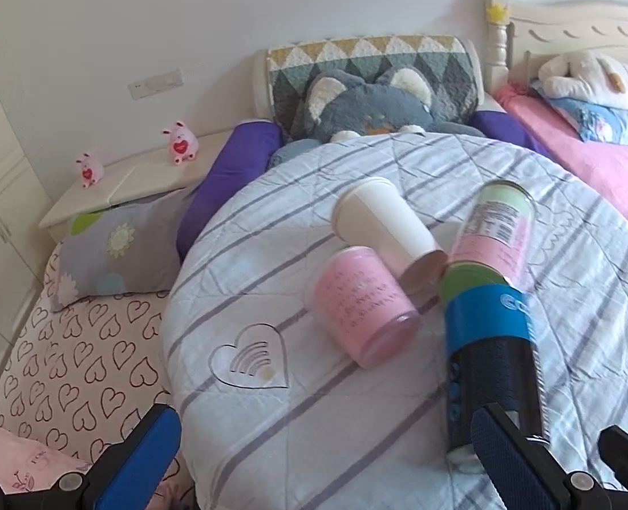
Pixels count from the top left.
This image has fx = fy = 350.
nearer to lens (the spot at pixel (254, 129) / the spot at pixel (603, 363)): The spot at pixel (603, 363).
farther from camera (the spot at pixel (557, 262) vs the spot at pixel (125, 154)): The spot at pixel (125, 154).
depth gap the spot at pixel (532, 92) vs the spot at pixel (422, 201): 0.648 metres.
